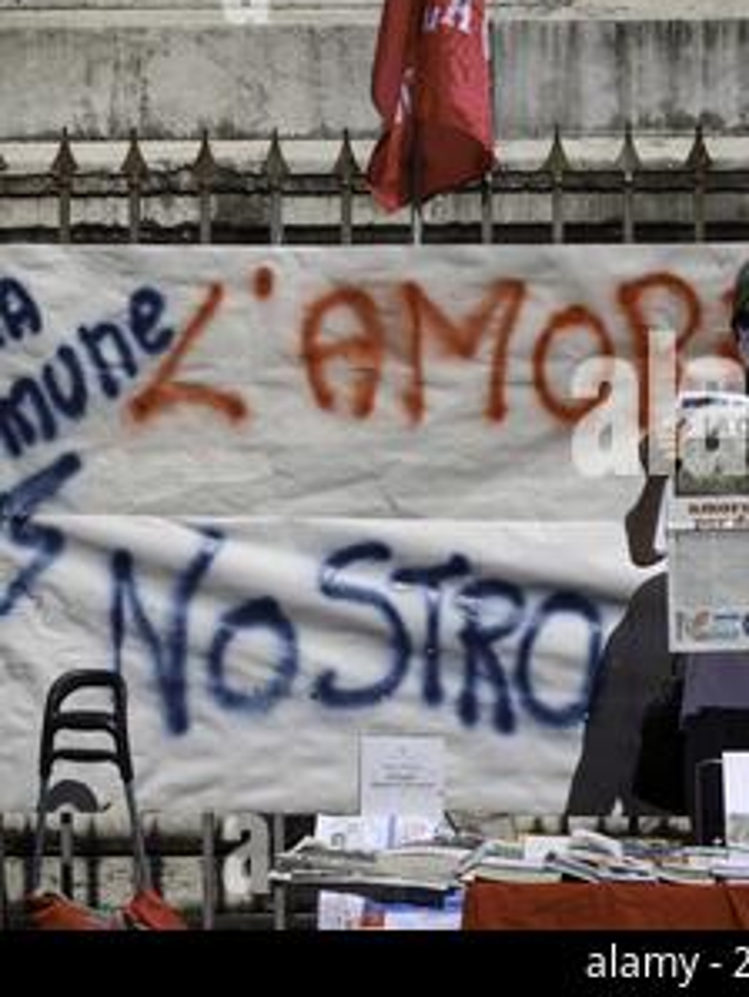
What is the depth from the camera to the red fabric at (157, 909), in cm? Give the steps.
Opposite edges: (122, 919), (185, 920)
True size parallel to the image plane: about 14.5 cm
Size in pixels = sqrt((185 - 122)^2 + (920 - 919)^2) = 63 px
Focal length: about 4630 px
Distance from the camera = focal length * true size / size in pixels = 4630 * 14.5 / 63 = 1065.6 cm
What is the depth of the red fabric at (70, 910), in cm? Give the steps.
Opposite edges: (28, 919), (111, 920)
True size parallel to the image plane: about 18.4 cm
Size in pixels = sqrt((111 - 28)^2 + (920 - 919)^2) = 83 px
Distance from the camera = focal length * true size / size in pixels = 4630 * 18.4 / 83 = 1026.4 cm
